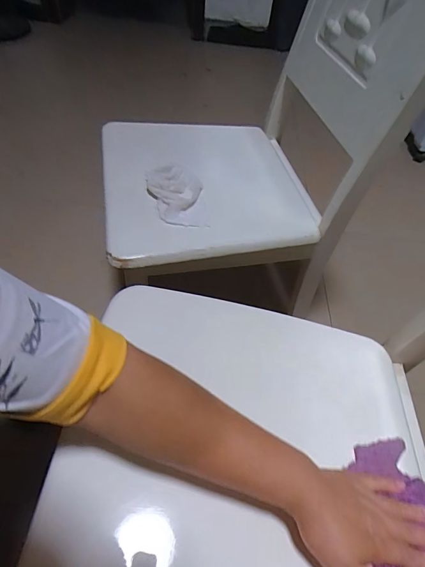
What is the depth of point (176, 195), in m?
0.643
